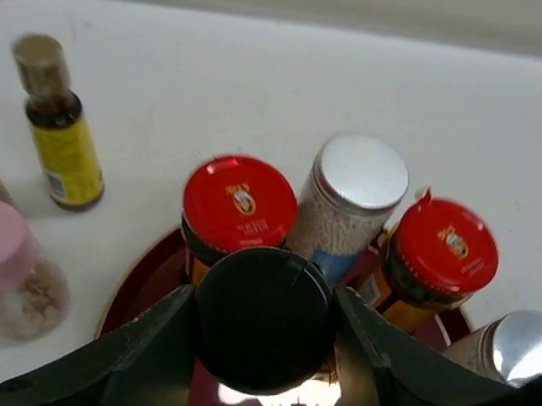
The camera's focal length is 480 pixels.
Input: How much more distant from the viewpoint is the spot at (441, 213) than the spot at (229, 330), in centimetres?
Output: 16.9 centimeters.
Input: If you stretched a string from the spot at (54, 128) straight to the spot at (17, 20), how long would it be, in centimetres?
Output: 26.1 centimeters.
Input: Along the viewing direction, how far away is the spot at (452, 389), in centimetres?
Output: 6.6 centimeters.
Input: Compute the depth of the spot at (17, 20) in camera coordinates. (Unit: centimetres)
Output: 51.3 centimeters.
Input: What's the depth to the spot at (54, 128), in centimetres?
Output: 32.5 centimeters.
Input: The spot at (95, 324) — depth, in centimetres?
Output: 35.7 centimeters.
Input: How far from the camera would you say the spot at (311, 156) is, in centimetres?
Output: 48.6 centimeters.
